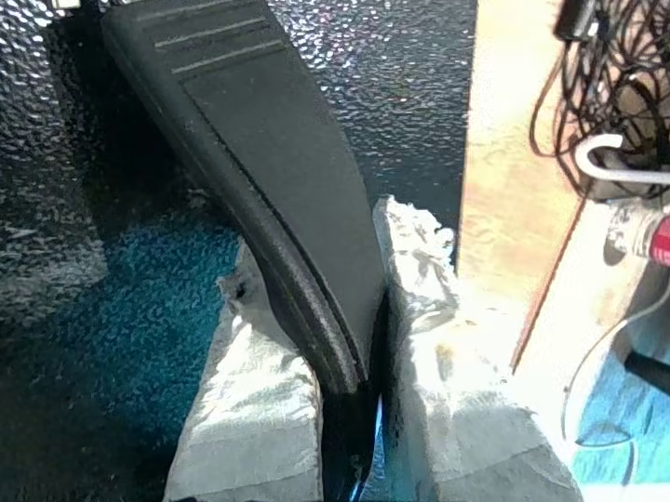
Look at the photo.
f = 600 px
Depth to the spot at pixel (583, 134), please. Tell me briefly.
Roughly 75.6 cm.
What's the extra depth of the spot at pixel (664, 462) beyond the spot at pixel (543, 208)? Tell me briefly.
46.6 cm behind.
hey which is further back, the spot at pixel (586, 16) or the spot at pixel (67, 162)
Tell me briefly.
The spot at pixel (586, 16) is further.
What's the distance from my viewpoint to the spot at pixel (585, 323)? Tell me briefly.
Its depth is about 89.0 cm.
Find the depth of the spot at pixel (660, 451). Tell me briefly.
Around 118.6 cm.
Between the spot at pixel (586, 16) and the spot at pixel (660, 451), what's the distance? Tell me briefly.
~88.2 cm
